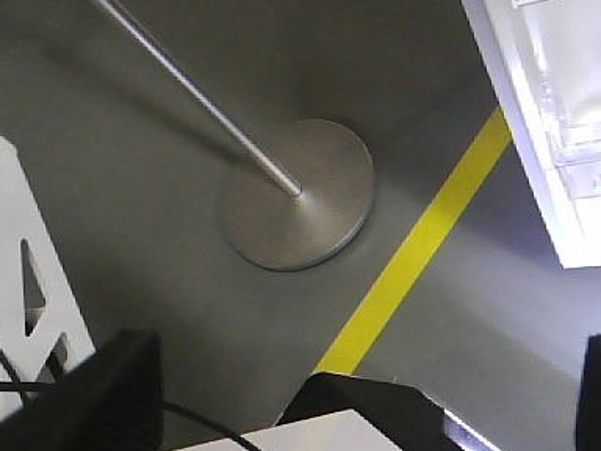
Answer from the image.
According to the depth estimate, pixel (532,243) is 1.1 meters from the camera.
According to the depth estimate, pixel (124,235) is 1.5 meters from the camera.
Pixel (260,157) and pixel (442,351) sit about 0.4 meters from each other.
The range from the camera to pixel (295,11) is 1.6 meters.
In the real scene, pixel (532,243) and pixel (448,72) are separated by 0.4 meters, point to point.
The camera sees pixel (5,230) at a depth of 0.5 meters.
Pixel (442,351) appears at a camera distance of 1.1 meters.
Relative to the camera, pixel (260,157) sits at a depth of 1.3 meters.
